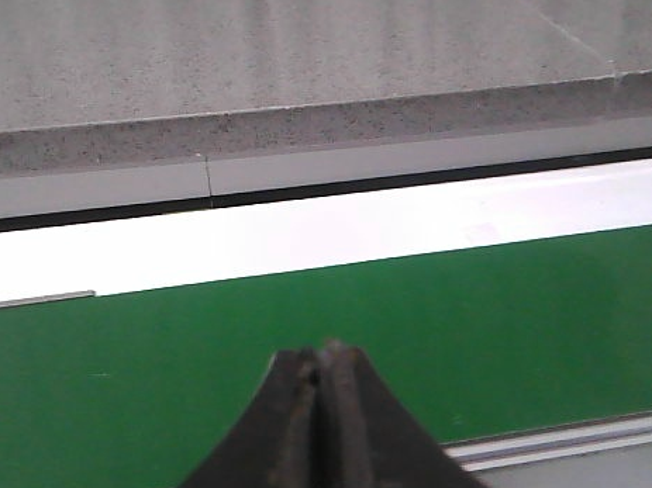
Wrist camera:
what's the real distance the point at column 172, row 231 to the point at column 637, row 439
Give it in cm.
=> 39.9 centimeters.
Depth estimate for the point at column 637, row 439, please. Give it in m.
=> 0.350 meters.
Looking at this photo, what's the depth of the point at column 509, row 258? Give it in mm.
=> 452 millimeters.
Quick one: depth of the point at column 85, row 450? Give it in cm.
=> 33.3 centimeters.
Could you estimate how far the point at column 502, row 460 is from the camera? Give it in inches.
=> 13.5 inches.
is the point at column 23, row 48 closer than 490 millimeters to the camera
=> No.
